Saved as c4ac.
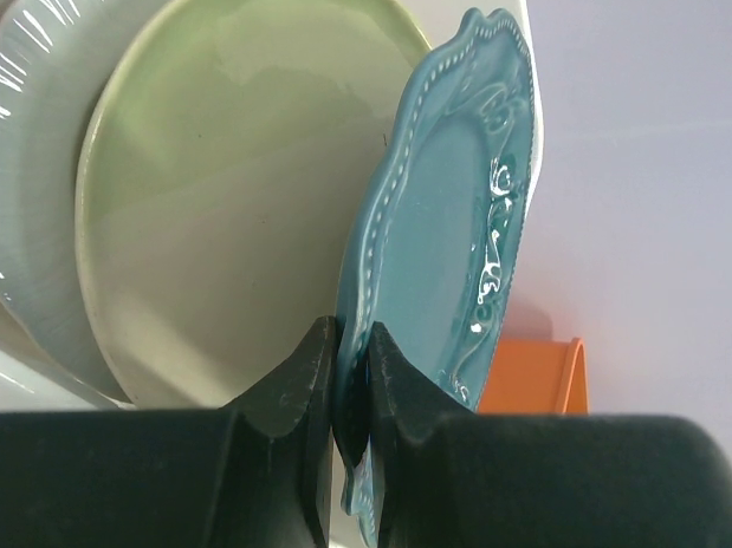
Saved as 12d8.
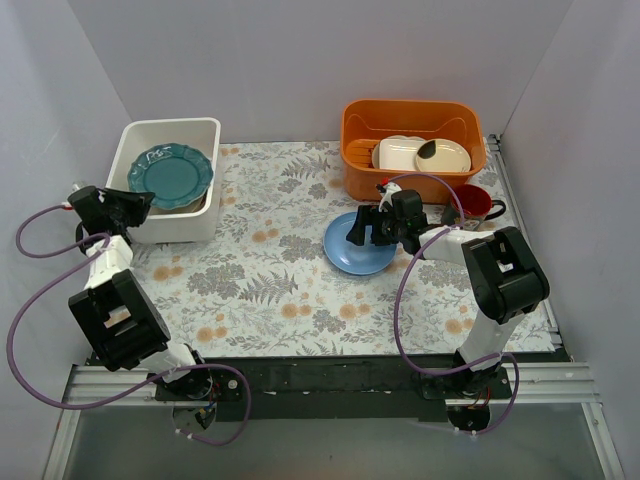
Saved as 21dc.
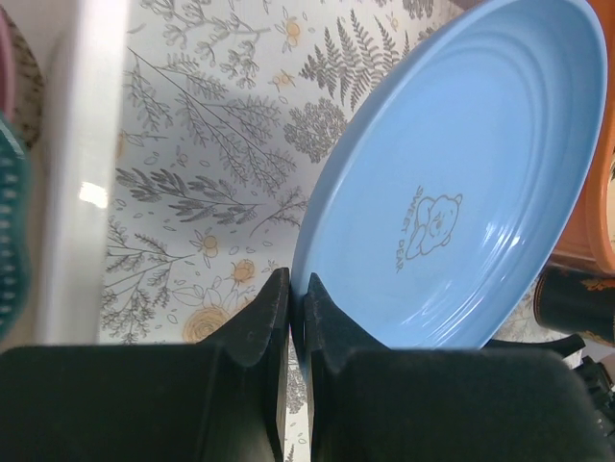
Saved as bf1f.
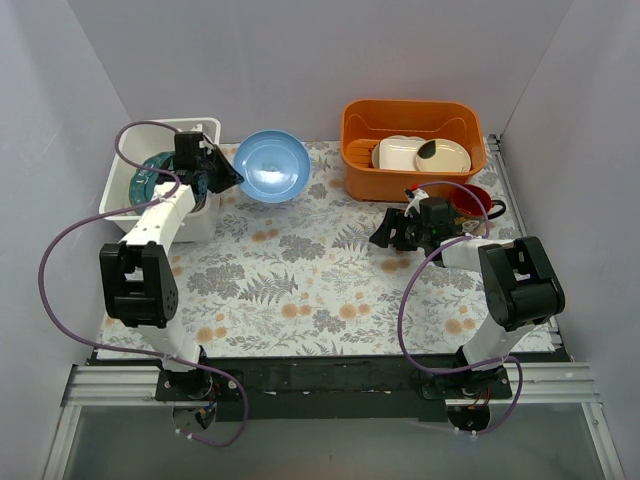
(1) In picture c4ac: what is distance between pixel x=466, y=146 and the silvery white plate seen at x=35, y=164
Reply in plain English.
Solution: A string stretched from pixel x=466, y=146 to the silvery white plate seen at x=35, y=164 would measure 151 mm.
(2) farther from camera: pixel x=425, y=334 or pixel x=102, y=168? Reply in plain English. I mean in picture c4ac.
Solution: For pixel x=425, y=334 versus pixel x=102, y=168, the deeper object is pixel x=425, y=334.
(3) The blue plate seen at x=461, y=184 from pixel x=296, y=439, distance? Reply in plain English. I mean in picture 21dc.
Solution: The distance of the blue plate seen at x=461, y=184 from pixel x=296, y=439 is about 294 mm.
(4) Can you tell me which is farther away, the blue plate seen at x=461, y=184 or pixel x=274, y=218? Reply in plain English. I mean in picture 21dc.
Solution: Of the blue plate seen at x=461, y=184 and pixel x=274, y=218, the one farther from the camera is pixel x=274, y=218.
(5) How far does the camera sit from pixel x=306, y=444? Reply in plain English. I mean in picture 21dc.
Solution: The distance between the camera and pixel x=306, y=444 comes out to 367 mm.
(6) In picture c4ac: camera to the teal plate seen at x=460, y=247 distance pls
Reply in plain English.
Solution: The teal plate seen at x=460, y=247 is at a depth of 213 mm.
